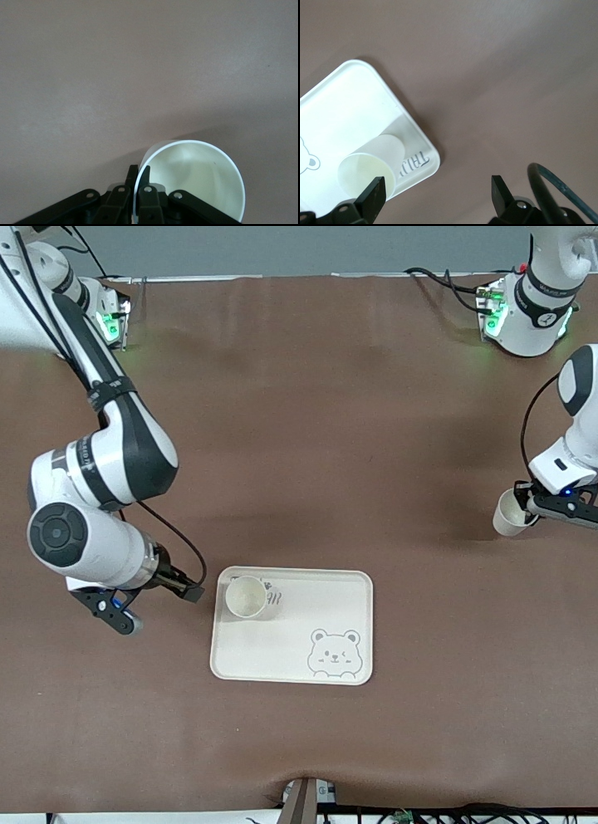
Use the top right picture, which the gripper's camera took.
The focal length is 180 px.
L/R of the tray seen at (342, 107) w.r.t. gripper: left
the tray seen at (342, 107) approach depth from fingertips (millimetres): 128
